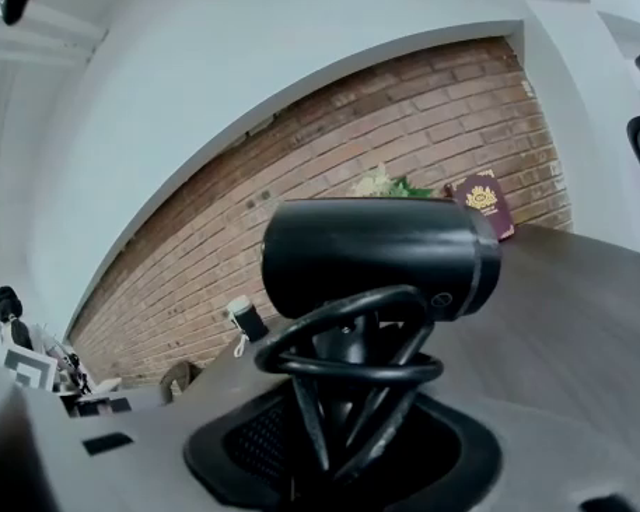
what is distance of the surface at (451, 204) to the camera
Answer in a sentence.
=> The depth is 9.3 centimeters.
So how far away from us is the surface at (307, 241) in this picture? Tell me briefly.
=> Maybe 9.4 centimeters.
Depth check: is the surface at (423, 181) in front of the surface at (390, 434) from the camera's point of view? Answer yes or no.
=> no
Who's farther from the camera here, the surface at (300, 183) or the surface at (315, 210)? Answer in a sentence.
=> I'd go with the surface at (300, 183).
